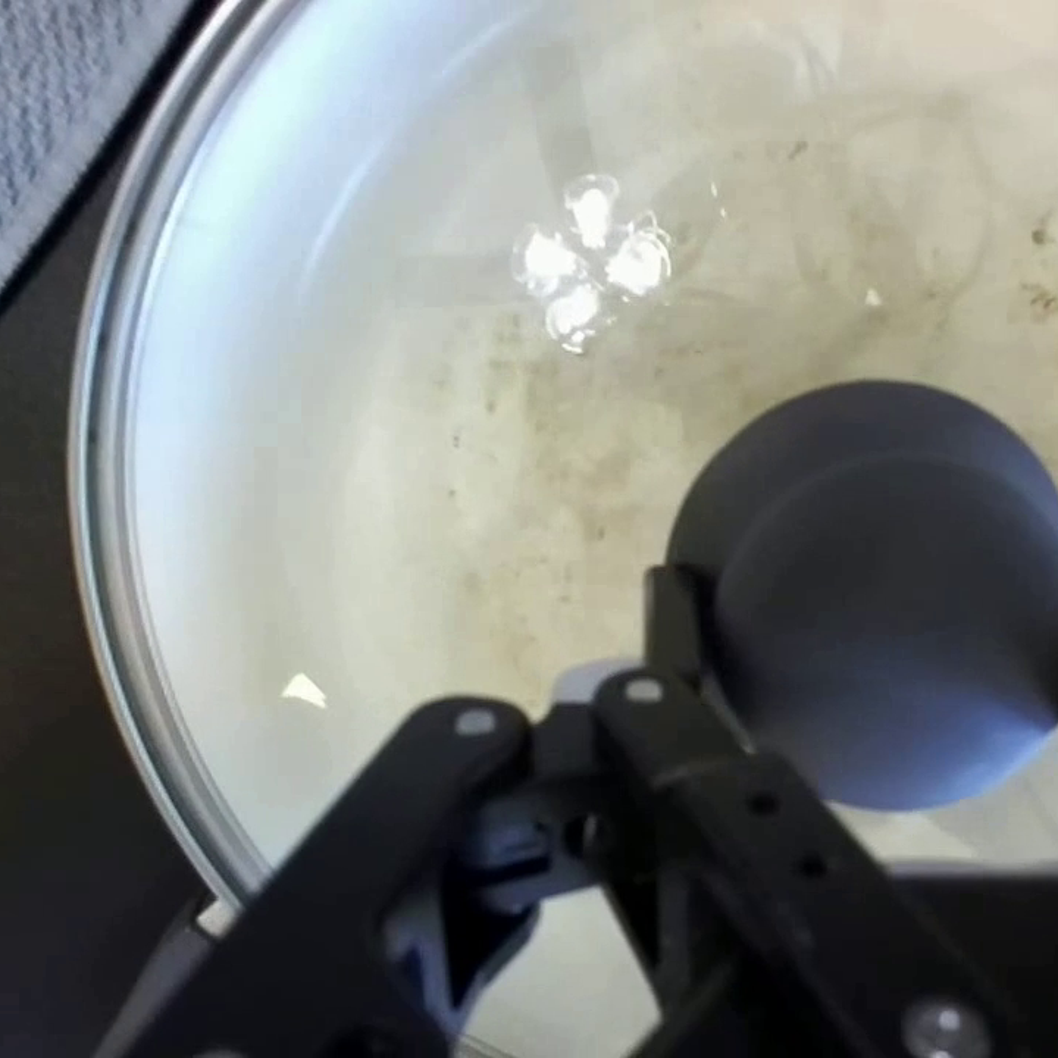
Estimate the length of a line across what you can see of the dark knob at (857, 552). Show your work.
Actual span: about 6.4 cm
Edges: (745, 427), (1033, 749)
Apparent span = sqrt((1033 - 745)^2 + (749 - 427)^2) = 432 px
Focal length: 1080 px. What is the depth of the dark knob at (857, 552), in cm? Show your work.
Depth = focal length * actual span / apparent span = 1080 * 6.4 / 432 = 16.0 cm
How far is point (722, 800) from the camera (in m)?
0.097
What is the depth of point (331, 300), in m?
0.235
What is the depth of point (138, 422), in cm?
19.3
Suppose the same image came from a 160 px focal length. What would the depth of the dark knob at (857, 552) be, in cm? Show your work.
Depth = focal length * actual span / apparent span = 160 * 6.4 / 432 = 2.4 cm
